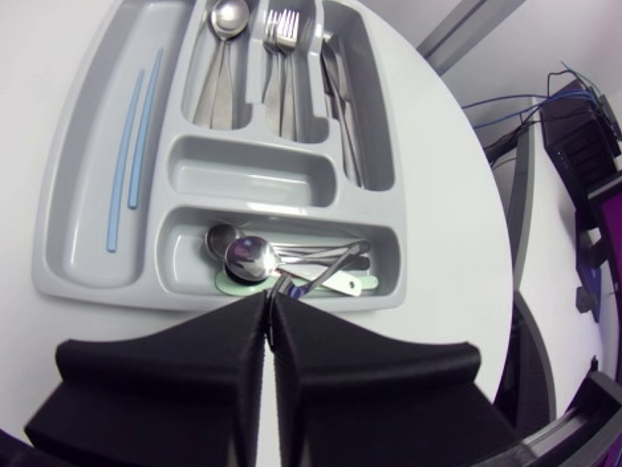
Operator: Q: distance between the grey drawer organizer at pixel (257, 165) and the point at (410, 189)? Use millimeters.
Robot: roughly 182 millimetres
Operator: Q: distance between the thin blue stick at pixel (139, 143) and the point at (300, 29)? Use millimeters.
Robot: roughly 232 millimetres
Operator: Q: distance between the point at (182, 133) and the point at (382, 110)? Use millimeters.
Robot: roughly 190 millimetres
